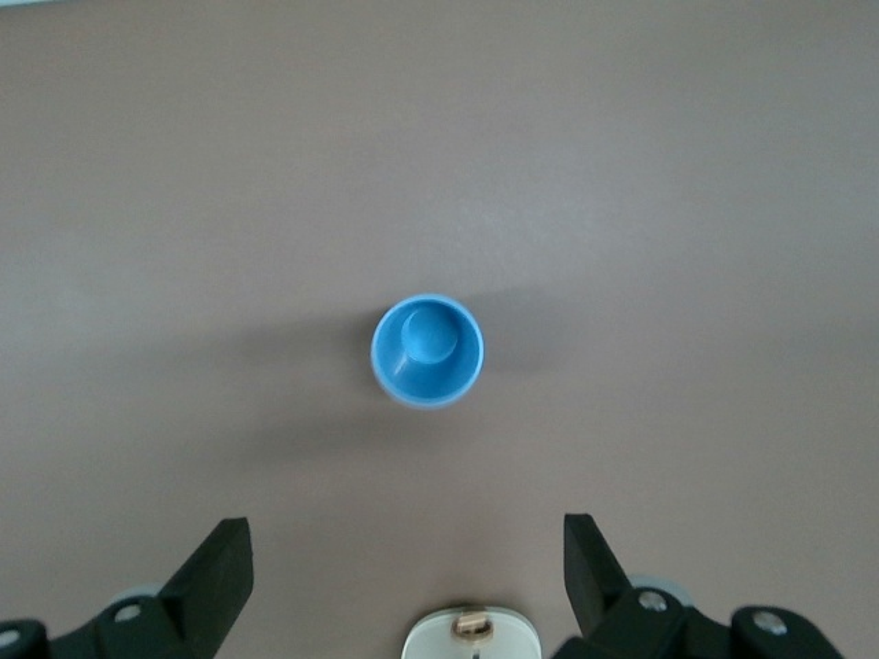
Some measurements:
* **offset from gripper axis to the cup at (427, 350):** Right by 0.000 meters, then up by 0.006 meters
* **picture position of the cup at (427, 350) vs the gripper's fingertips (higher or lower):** Higher
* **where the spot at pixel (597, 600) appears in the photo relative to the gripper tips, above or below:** Below
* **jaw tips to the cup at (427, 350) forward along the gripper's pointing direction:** 0.318 meters
